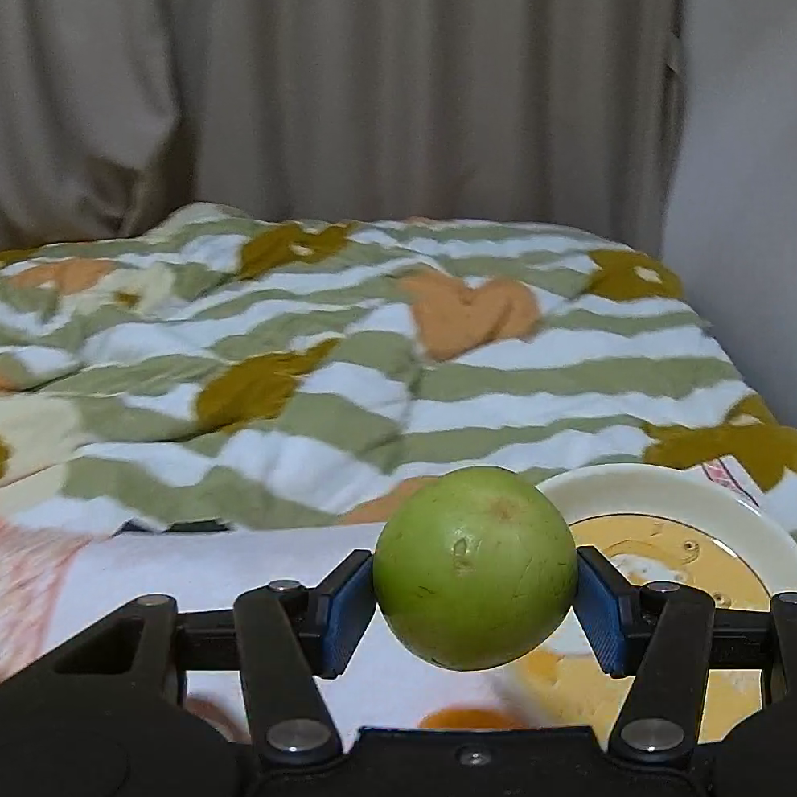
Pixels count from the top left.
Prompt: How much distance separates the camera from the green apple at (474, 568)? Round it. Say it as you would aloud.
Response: thirteen centimetres

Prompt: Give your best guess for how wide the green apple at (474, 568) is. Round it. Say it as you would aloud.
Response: five centimetres

